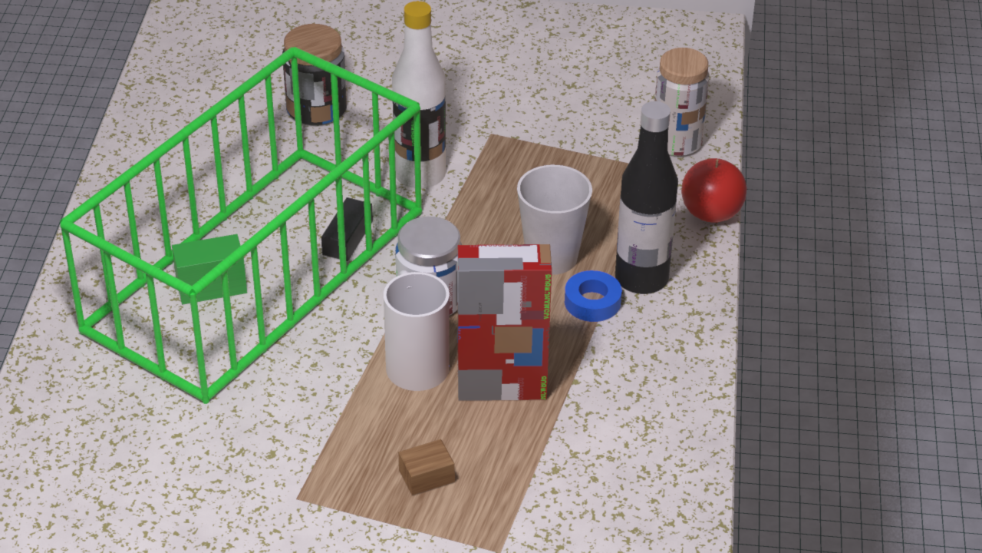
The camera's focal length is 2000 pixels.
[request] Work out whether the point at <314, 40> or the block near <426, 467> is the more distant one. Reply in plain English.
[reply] Between the point at <314, 40> and the block near <426, 467>, the one lying at greater depth is the point at <314, 40>.
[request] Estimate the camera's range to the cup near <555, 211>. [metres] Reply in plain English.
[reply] The cup near <555, 211> sits 2.14m from the camera.
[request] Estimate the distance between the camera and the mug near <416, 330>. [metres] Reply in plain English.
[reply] From the look of it, the mug near <416, 330> is 2.02m from the camera.
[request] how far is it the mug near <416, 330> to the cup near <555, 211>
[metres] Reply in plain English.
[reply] The actual distance between the mug near <416, 330> and the cup near <555, 211> is close to 0.22m.
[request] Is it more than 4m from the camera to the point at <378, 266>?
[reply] nope
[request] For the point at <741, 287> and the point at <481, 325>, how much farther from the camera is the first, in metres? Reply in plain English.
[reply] Along the depth axis, the point at <741, 287> lies beyond the point at <481, 325> by 1.47m.
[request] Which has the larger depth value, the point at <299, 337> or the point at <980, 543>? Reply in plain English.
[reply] Of the point at <299, 337> and the point at <980, 543>, the one sitting further away is the point at <980, 543>.
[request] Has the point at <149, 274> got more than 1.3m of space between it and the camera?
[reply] yep
